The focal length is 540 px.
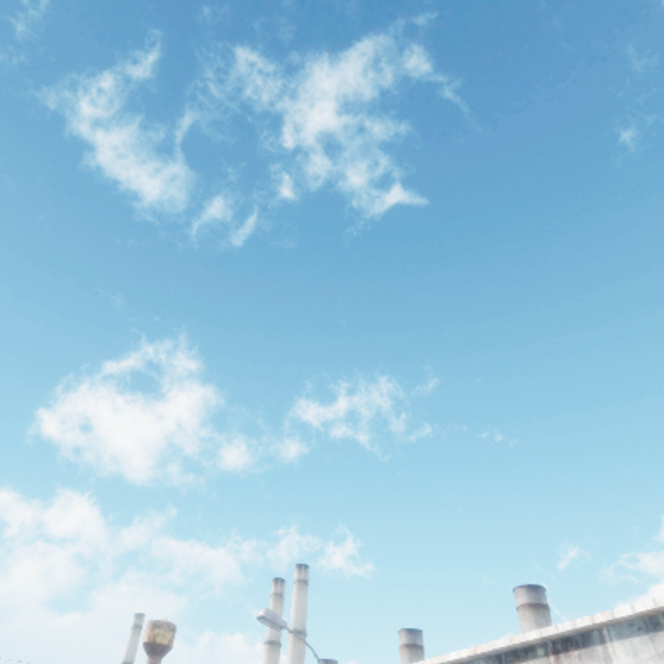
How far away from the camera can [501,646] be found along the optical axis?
52.2 feet

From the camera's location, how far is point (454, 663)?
17.5 metres

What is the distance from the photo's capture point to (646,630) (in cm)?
1324

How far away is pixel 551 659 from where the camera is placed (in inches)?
588

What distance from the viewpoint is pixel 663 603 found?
41.9 feet
